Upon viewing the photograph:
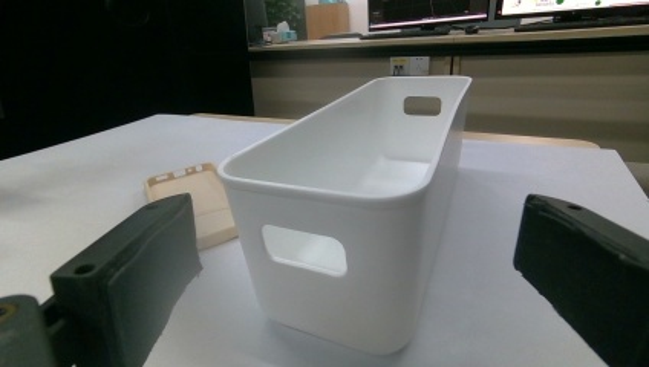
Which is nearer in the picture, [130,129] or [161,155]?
[161,155]

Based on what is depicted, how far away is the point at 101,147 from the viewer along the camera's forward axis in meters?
0.547

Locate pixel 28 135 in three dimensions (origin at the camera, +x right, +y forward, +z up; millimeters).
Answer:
(-1085, 1211, 174)

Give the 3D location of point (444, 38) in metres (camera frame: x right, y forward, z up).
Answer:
(0.438, 1.204, 0.523)

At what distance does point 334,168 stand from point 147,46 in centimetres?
166.1

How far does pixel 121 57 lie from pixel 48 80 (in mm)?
316

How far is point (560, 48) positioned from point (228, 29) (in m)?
1.219

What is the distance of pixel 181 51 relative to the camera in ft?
5.160

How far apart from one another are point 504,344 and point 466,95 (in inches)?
7.59

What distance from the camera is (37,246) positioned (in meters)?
0.293

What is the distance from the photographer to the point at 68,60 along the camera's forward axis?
50.83 inches

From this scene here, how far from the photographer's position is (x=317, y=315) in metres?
0.167

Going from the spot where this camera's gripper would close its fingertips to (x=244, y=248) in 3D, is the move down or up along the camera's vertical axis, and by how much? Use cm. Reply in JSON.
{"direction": "down", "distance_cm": 2.6}

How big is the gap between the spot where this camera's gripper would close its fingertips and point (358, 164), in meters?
0.222

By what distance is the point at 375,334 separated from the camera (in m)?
0.156

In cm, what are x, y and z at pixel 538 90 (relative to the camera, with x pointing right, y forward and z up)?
(85.0, 131.2, 36.5)

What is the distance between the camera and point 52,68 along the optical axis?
1.250 metres

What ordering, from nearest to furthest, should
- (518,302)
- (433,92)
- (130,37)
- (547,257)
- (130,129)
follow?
(547,257)
(518,302)
(433,92)
(130,129)
(130,37)

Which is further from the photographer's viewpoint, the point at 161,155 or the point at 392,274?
the point at 161,155

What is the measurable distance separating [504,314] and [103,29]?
173.6 cm

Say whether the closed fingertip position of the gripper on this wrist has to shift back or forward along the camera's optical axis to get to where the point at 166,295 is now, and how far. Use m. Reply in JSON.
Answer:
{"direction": "back", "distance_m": 0.036}

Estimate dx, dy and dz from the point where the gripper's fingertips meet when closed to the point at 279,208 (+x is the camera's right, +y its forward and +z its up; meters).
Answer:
(-0.027, 0.025, -0.004)

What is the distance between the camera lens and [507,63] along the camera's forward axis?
4.323ft

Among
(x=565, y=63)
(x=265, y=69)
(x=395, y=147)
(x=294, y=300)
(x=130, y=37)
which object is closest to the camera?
(x=294, y=300)

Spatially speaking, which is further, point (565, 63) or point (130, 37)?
point (130, 37)

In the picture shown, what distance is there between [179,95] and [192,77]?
0.426 feet

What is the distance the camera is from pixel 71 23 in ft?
4.213
